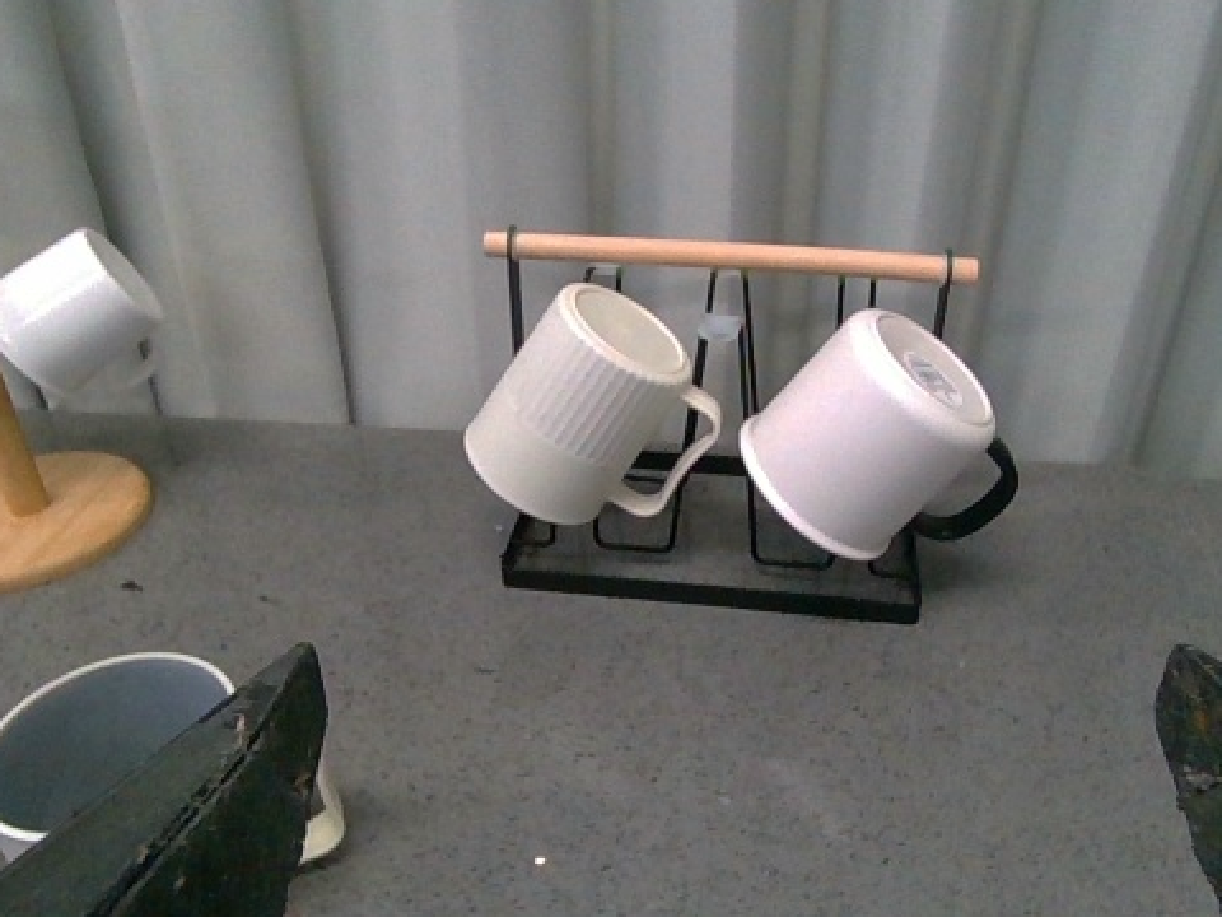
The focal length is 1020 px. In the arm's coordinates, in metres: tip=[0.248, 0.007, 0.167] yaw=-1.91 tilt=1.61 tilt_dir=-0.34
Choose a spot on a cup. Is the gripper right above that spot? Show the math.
Cup: pixel (599, 373)
Going straight down, the gripper lands: below the image
Gap right in the image ≈ -0.031 m
Gap up in the image ≈ 0.351 m
Image right, in the arm's axes = (cos(yaw), sin(yaw)) = (cos(-1.91), sin(-1.91)) = (-0.333, -0.943)
Image up, in the arm's axes = (-sin(yaw), cos(yaw)) = (0.943, -0.333)
Move = gap right * image right + gap up * image up = -0.031 * (-0.333, -0.943) + 0.351 * (0.943, -0.333) = (0.341, -0.088) m
New position = tip + move = (0.248, 0.007) + (0.341, -0.088) = (0.589, -0.081) m
Distance to move = sqrt(0.341^2 + (-0.088)^2) = 0.352 m
Lined up (within 0.02 m)? 0.352 >= 0.02, so no
